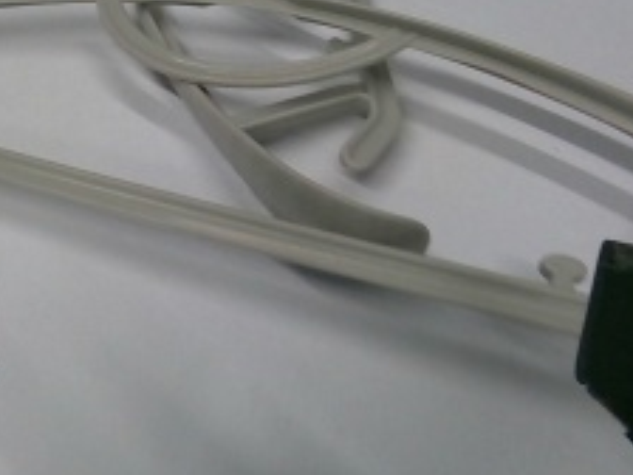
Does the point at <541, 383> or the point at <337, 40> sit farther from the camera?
the point at <337, 40>
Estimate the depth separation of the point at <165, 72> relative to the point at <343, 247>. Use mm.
roughly 46mm
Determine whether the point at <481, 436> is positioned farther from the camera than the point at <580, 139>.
no
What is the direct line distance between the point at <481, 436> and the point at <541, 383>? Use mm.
roughly 21mm
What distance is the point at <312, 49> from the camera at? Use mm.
roughly 239mm
